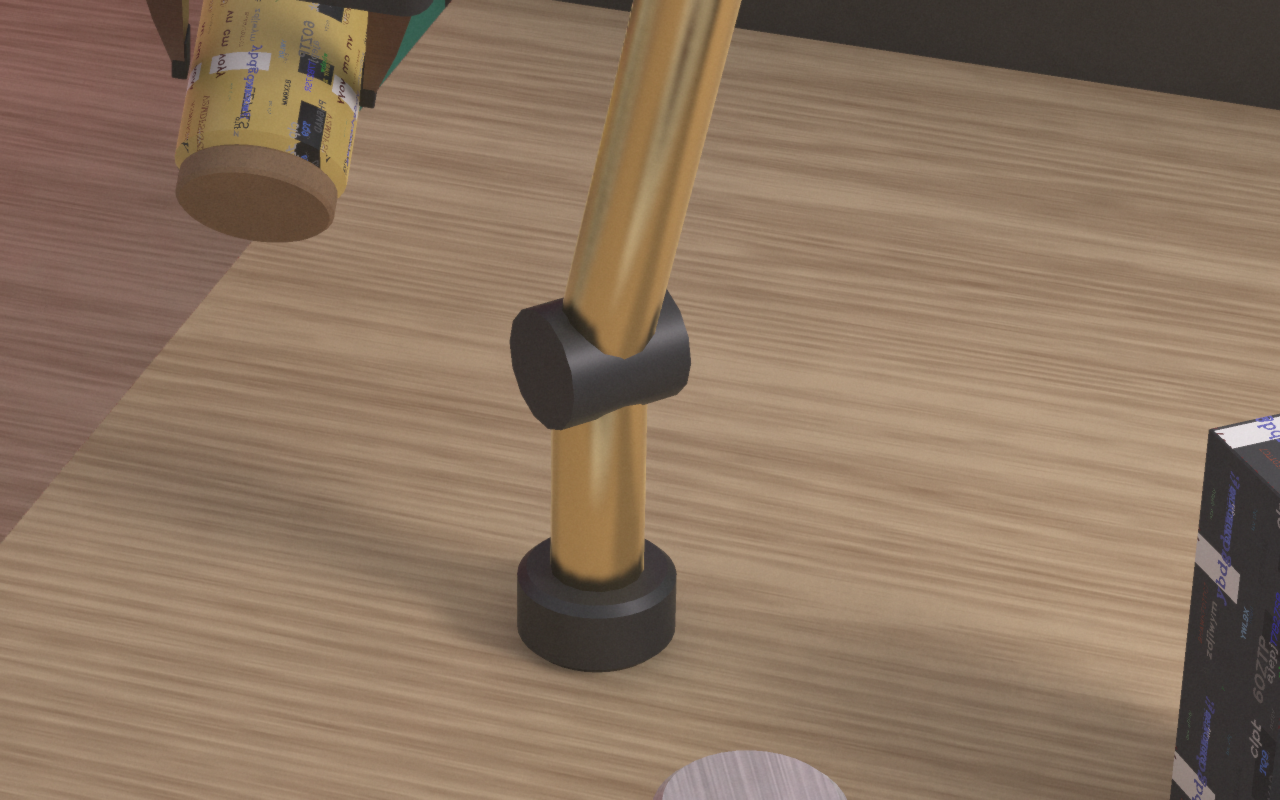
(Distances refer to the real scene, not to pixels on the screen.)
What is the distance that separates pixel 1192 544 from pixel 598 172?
0.387 metres

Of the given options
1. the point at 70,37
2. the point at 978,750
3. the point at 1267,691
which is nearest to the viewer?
the point at 1267,691

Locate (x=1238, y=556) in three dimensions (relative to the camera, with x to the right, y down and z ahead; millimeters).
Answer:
(234, 61, 1569)

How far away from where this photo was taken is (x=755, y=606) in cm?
179.6

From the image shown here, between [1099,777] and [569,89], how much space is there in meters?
0.677

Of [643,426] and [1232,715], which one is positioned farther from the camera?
[643,426]

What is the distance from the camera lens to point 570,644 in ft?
5.708

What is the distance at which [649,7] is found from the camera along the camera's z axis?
154.7cm

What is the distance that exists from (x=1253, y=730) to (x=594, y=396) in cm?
30.6

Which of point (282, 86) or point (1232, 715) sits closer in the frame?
point (1232, 715)

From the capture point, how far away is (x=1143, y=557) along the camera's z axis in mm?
1836

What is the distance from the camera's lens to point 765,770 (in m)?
1.504

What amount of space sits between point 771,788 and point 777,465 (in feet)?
1.379

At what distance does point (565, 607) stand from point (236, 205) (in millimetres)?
296

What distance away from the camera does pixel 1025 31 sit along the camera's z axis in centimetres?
225.0

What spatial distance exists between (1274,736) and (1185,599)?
0.241 m

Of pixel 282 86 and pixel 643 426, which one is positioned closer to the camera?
pixel 643 426

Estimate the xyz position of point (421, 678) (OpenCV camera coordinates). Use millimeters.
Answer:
(-95, 121, 1744)

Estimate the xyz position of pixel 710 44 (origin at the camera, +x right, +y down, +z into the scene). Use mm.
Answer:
(27, -138, 1555)

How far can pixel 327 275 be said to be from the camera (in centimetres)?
204.8

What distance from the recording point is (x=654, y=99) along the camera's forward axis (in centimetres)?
157.3

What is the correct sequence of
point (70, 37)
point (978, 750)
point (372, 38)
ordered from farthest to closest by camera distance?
point (70, 37) > point (372, 38) > point (978, 750)

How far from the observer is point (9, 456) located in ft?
10.637
